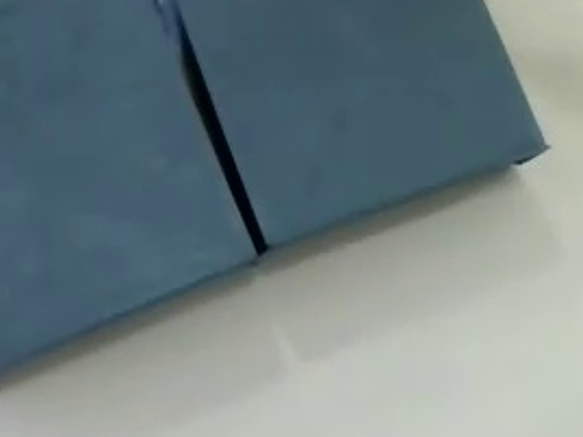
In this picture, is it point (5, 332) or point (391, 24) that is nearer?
point (5, 332)

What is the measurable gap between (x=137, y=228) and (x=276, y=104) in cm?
12.1

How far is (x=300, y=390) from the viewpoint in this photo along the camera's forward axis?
51.7cm

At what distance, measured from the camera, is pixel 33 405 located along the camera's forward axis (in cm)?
50.4

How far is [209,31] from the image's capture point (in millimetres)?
521

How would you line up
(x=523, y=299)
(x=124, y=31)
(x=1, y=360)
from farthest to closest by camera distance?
(x=523, y=299)
(x=124, y=31)
(x=1, y=360)

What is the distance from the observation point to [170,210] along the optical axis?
491mm

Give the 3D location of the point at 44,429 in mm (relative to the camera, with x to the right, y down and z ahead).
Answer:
(-168, 137, 498)

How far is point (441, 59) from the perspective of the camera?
1.769ft

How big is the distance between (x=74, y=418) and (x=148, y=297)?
0.343 ft

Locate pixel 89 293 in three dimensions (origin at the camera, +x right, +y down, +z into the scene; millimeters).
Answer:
(-124, 44, 473)

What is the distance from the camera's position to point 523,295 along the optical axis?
1.811 feet

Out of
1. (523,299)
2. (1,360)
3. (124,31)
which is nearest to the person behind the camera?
(1,360)

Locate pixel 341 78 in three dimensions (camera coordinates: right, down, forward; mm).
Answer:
(32, -94, 526)

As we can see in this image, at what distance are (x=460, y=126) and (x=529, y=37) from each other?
18.0cm

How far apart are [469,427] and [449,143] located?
0.193 m

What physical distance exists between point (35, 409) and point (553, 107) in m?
0.463

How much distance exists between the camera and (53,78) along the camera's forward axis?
497 mm

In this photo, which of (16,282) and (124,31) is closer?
(16,282)

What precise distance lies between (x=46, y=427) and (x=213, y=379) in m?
0.118

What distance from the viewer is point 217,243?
1.609 ft

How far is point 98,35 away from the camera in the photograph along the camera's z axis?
0.507 metres

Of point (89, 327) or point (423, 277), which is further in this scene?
point (423, 277)
